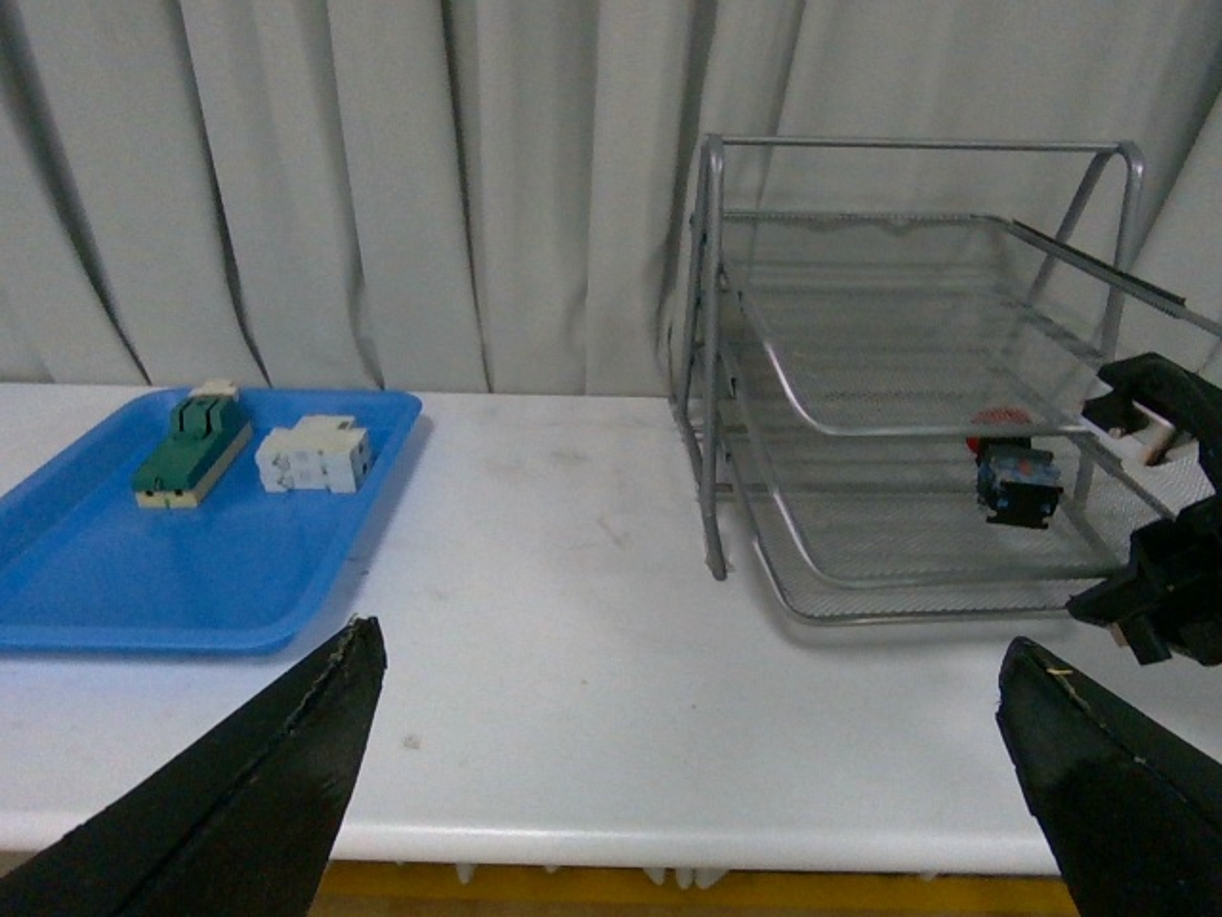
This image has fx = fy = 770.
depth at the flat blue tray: 529 mm
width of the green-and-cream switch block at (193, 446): 53 mm
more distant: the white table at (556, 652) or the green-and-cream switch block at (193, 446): the green-and-cream switch block
